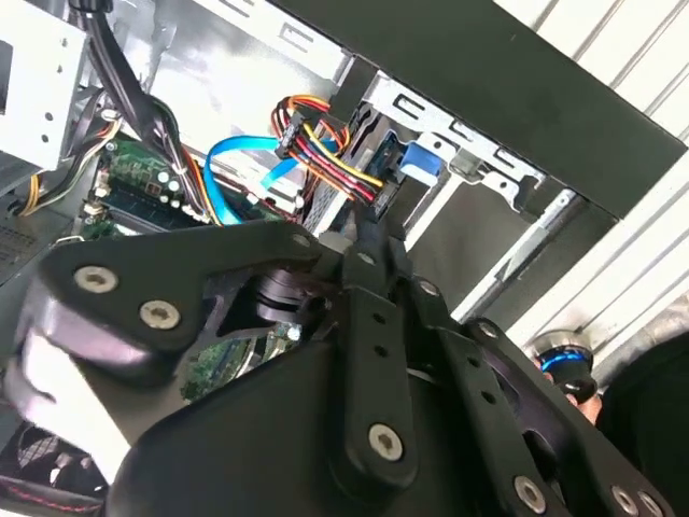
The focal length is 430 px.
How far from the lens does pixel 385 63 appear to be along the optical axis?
5.76 inches

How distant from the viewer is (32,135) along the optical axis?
170 mm

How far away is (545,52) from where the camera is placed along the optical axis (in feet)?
0.474

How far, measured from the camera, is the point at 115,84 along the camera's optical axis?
0.646 feet

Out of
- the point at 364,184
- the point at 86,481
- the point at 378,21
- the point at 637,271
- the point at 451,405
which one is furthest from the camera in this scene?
the point at 637,271

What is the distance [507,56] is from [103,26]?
16.4 centimetres

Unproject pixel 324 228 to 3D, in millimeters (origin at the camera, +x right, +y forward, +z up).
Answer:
(-9, 213, 14)

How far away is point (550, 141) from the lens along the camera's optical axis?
16.1cm

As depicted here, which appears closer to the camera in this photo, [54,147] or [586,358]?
[54,147]

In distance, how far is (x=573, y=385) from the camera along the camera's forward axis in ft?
1.379

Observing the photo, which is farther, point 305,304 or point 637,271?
point 637,271

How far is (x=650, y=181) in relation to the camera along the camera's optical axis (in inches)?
6.73

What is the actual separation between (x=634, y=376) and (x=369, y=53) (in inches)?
28.60

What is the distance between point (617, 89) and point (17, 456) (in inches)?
21.36

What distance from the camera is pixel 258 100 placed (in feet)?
1.053

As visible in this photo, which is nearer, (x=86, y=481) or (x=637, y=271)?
(x=86, y=481)

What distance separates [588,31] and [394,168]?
228 millimetres

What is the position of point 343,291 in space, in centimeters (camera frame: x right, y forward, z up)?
(0.0, 10.1, -0.8)

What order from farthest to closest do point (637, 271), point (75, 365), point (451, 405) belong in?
1. point (637, 271)
2. point (451, 405)
3. point (75, 365)

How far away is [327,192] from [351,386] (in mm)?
167

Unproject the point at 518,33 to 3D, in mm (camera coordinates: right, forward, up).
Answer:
(59, 141, 74)

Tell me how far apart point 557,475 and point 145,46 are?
27.9 cm

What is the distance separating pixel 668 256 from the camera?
15.83 inches
